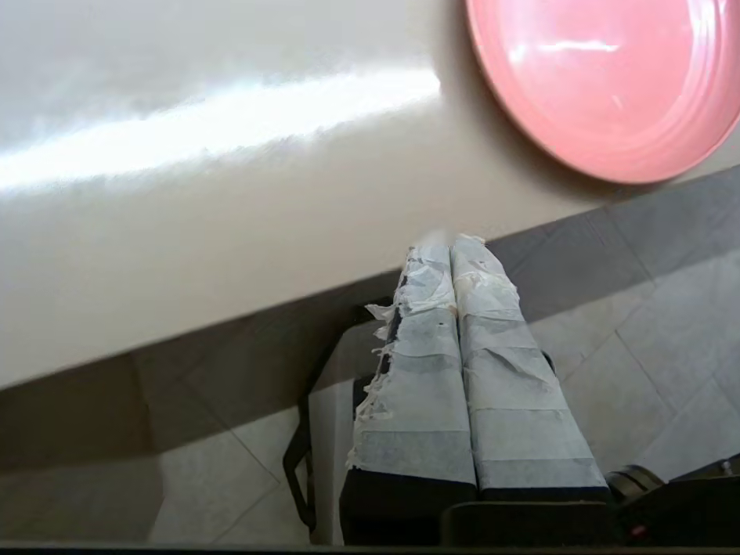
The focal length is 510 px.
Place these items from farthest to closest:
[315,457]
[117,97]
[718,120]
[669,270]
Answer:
1. [669,270]
2. [315,457]
3. [718,120]
4. [117,97]

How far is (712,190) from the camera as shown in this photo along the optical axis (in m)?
1.381

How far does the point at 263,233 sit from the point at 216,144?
5.0cm

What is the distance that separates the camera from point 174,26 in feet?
0.838

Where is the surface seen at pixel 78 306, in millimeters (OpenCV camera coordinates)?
(-137, 14, 248)

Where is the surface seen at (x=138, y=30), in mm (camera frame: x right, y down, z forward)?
(-110, -119, 252)

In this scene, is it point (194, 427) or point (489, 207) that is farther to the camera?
point (194, 427)

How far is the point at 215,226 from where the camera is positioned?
0.857 feet

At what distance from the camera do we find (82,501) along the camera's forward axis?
67.7 cm

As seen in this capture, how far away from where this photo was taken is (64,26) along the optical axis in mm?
245

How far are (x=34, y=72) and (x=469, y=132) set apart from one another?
216mm

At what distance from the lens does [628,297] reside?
4.396 ft

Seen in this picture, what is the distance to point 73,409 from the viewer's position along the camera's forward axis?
2.362 ft

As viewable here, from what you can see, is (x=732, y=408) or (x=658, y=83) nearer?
(x=658, y=83)

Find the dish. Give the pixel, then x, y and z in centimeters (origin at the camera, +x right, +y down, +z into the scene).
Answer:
[614, 81], at (15.6, -12.5, 31.3)

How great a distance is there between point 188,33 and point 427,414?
0.245m

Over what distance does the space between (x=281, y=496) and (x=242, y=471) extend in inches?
4.28

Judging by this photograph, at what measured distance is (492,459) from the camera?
3.03 inches
